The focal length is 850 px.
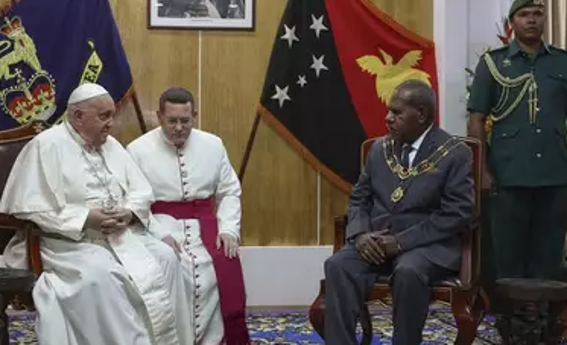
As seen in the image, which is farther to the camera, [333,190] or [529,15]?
[333,190]

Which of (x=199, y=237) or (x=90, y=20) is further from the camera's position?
(x=90, y=20)

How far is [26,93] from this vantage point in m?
5.31

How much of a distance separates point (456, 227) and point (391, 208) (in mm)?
284

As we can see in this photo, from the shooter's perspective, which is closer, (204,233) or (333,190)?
(204,233)

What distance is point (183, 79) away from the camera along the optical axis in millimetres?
5667

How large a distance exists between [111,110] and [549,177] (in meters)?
2.09

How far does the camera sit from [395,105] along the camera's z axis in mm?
3617

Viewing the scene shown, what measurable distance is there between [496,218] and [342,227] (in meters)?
0.81

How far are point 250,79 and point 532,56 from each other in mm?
2081

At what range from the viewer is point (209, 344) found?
3.92 metres

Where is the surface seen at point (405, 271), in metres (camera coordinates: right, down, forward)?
(0.48, 0.39, 3.41)

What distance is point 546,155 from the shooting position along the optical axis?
4.15 metres

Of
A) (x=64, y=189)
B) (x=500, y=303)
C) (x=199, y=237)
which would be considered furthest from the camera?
(x=500, y=303)

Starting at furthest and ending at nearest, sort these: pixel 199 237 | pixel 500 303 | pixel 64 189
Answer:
1. pixel 500 303
2. pixel 199 237
3. pixel 64 189

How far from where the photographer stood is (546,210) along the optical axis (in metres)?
4.23

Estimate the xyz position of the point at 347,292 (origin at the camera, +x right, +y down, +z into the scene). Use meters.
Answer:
(0.25, 0.48, 3.45)

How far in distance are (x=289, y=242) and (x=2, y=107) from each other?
2.12 meters

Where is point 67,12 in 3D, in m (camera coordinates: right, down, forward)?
(-1.40, -1.04, 5.39)

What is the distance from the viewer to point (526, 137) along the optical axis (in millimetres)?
4179

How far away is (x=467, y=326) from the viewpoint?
11.5 ft

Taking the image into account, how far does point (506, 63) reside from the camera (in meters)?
4.29

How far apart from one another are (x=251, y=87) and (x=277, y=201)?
0.80m
